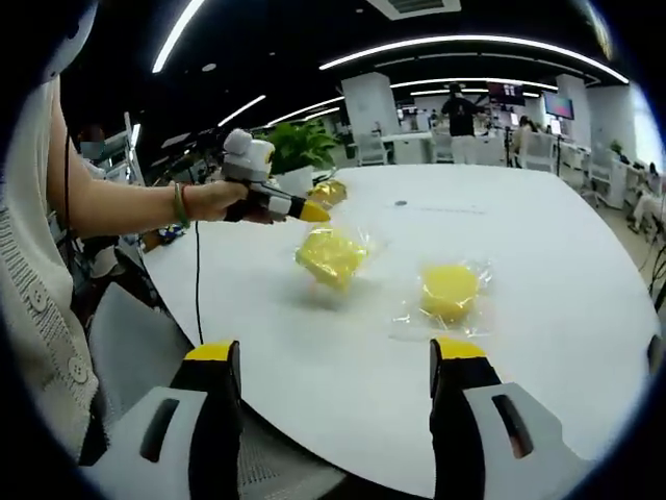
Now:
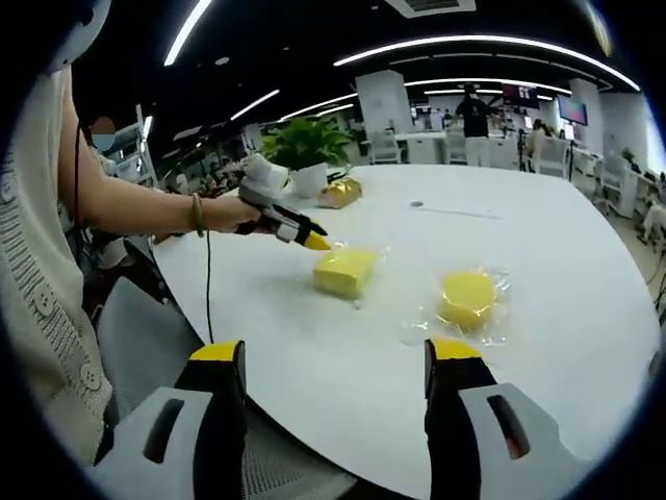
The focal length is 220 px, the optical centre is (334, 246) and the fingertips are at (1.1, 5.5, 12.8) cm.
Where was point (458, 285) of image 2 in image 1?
[440, 279]
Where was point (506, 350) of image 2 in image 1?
[490, 340]
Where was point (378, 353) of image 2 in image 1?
[364, 348]
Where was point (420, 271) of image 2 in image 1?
[404, 267]
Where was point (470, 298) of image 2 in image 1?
[452, 290]
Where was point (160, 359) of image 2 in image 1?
[152, 363]
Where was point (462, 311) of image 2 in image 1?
[445, 304]
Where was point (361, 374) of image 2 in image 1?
[348, 369]
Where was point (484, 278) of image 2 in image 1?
[466, 271]
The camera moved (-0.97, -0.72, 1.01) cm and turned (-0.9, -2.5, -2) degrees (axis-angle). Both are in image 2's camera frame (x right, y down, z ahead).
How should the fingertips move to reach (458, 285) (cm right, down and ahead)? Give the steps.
In image 1: (440, 279)
Lens distortion: too large to triangulate
Depth: about 25.0 cm
Right of the camera: about 16.1 cm
Down from the camera: about 5.1 cm
Offset = (right, down, depth) - fingertips = (16.1, 5.1, 25.0) - (1.1, 5.5, 12.8) = (15.0, -0.4, 12.2) cm
Between the fingers? no
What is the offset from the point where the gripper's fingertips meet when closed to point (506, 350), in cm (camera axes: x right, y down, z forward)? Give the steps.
In image 1: (490, 340)
Lens distortion: too large to triangulate
Depth: about 18.0 cm
Right of the camera: about 20.5 cm
Down from the camera: about 12.4 cm
Offset = (right, down, depth) - fingertips = (20.5, 12.4, 18.0) - (1.1, 5.5, 12.8) = (19.4, 6.9, 5.2) cm
Between the fingers? no
